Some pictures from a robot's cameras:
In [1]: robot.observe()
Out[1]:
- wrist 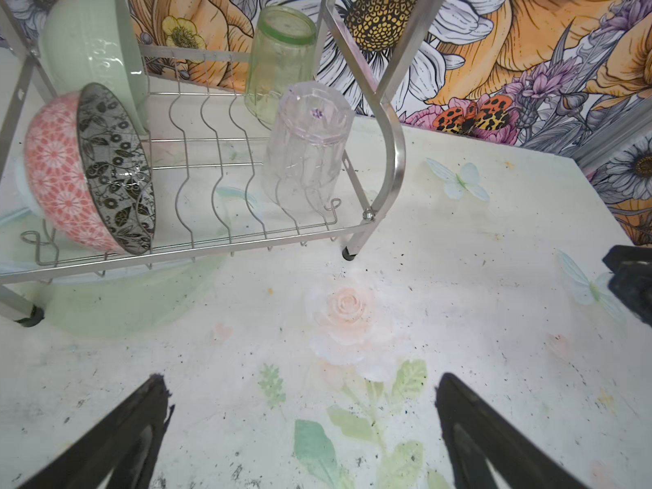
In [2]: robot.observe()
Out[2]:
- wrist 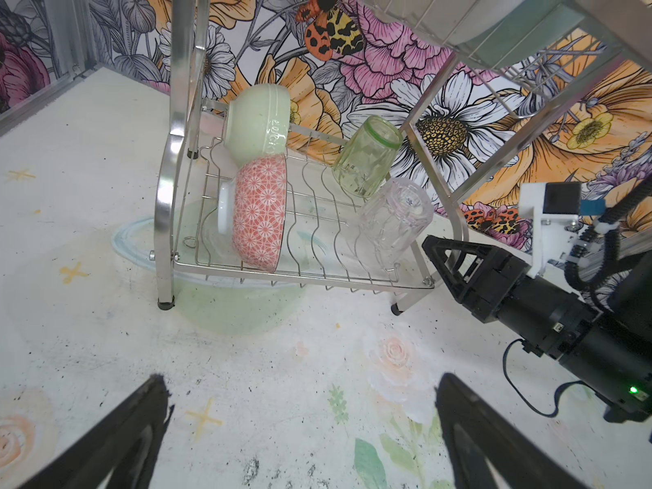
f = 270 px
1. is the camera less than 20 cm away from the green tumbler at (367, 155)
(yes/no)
No.
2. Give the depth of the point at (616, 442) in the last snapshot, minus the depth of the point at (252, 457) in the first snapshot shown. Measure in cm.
25.6 cm.
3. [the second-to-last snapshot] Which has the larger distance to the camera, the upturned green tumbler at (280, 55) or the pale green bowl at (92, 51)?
The upturned green tumbler.
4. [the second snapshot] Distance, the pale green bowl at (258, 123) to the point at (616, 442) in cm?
69.0 cm.
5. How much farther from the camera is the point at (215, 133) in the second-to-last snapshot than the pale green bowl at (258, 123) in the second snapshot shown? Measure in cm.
11.6 cm.
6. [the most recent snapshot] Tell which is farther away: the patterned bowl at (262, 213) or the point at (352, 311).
The point at (352, 311).
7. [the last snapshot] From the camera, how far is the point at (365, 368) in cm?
34.7 cm.
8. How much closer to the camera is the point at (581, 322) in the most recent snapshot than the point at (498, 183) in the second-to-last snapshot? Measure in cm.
25.2 cm.
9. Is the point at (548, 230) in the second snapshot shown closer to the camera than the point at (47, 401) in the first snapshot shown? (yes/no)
No.
